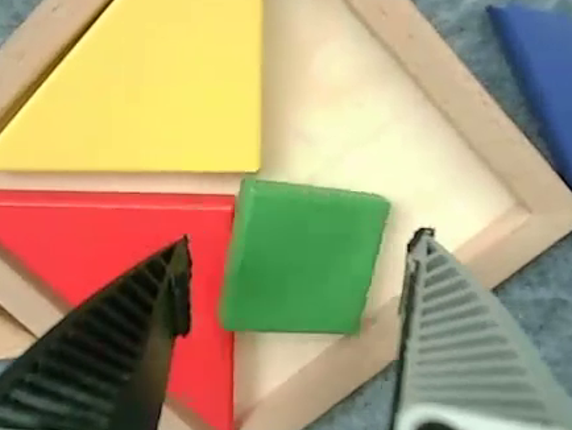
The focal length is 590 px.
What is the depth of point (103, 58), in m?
0.133
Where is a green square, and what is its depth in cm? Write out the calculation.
Location: (305, 245)
Endpoints: (229, 250), (372, 274)
Apparent size = sqrt((372 - 229)^2 + (274 - 250)^2) = 145 px
Physical size ≈ 3.5 cm
Depth = focal length * physical size / apparent size = 590 * 3.5 / 145 = 14.2 cm
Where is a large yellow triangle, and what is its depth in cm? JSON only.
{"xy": [158, 91], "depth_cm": 13.5}
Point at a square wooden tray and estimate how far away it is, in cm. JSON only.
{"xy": [374, 110], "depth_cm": 14.1}
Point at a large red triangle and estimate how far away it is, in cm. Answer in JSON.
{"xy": [75, 239], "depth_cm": 14.6}
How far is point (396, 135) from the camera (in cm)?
14.2
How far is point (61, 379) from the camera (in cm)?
8.8
